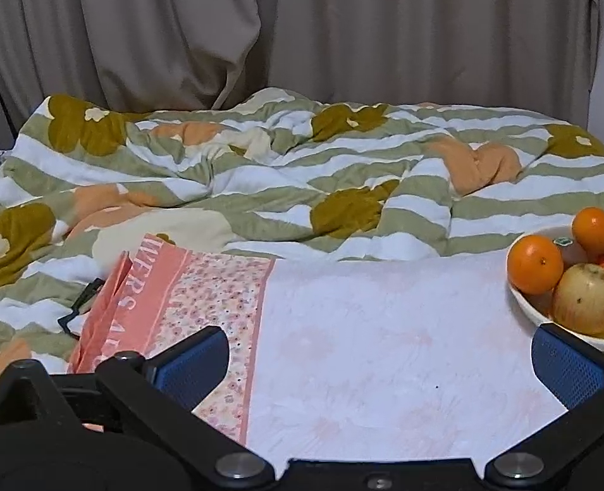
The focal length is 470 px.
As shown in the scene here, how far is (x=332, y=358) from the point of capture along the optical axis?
0.433m

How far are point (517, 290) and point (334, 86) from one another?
1278 millimetres

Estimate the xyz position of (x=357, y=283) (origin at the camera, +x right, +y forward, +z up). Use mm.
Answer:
(61, 515, -41)

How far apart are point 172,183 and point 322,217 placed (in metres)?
0.382

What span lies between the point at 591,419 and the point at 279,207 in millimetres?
919

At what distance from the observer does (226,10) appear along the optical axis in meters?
1.269

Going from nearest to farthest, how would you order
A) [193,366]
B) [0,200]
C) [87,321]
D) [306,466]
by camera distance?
1. [306,466]
2. [193,366]
3. [87,321]
4. [0,200]

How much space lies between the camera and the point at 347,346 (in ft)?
1.455

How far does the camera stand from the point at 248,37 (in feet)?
4.264

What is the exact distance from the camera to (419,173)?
3.205ft

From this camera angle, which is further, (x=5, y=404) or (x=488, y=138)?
(x=488, y=138)

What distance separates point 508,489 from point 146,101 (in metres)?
1.590

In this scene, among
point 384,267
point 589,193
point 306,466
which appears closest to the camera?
point 306,466

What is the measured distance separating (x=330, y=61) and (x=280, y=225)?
828mm

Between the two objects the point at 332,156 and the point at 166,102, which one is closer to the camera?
the point at 332,156

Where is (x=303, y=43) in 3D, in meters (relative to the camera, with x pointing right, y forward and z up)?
(-0.009, 1.431, 0.649)

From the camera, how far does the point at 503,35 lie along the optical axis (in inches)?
54.15

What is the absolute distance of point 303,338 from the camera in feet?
1.496

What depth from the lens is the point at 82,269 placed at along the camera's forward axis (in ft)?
2.789

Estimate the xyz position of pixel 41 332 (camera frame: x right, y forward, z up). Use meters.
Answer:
(-0.474, 0.747, -0.157)

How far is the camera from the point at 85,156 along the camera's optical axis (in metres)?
1.093

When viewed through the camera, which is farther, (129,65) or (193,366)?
(129,65)

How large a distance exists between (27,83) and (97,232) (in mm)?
975
